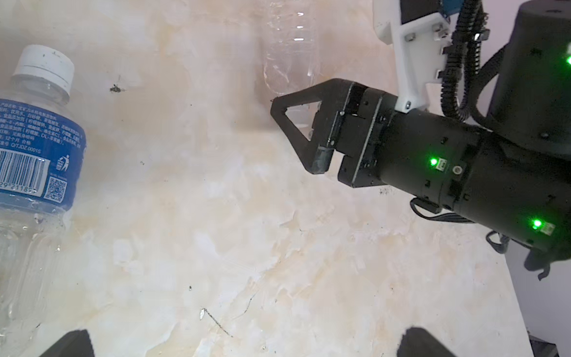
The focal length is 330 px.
### quick check: the point at (368, 193) or the blue-labelled bottle at (9, 169) closer to cam?
That would be the blue-labelled bottle at (9, 169).

### Which is farther out, the point at (393, 120) or the point at (451, 55)?
the point at (393, 120)

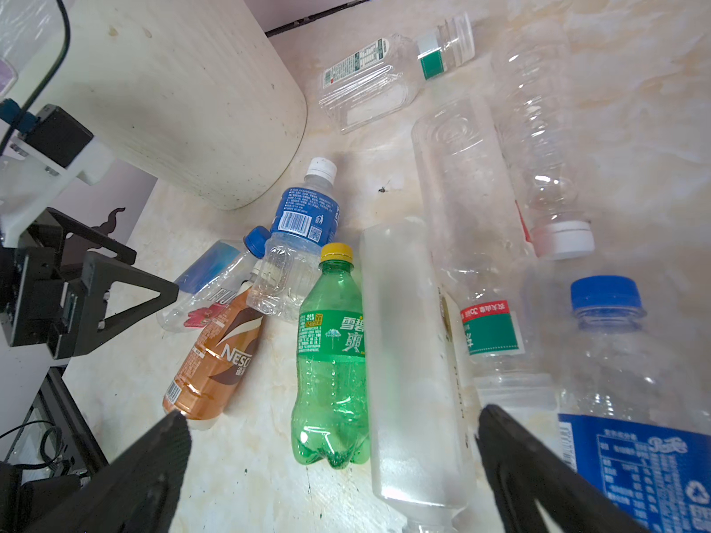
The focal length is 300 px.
### Which is farther out, the blue cap at (606, 292) or the green bottle at (332, 360)?
the green bottle

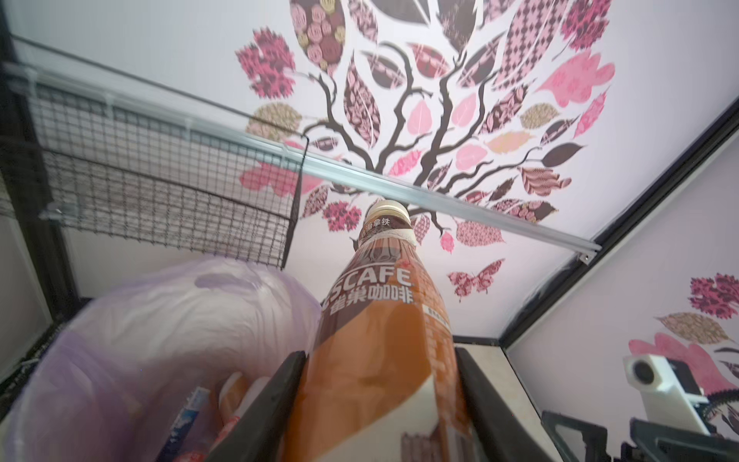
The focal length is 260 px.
### Which is farther out, the lilac bag at (160, 320) or the brown-wrapped coffee bottle at (384, 320)?
the lilac bag

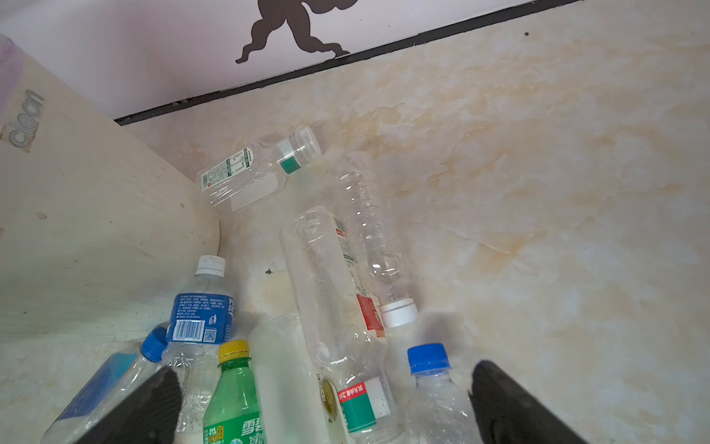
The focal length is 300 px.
### Which is farther out, the point at (427, 216) or the bin at (46, 240)?
the point at (427, 216)

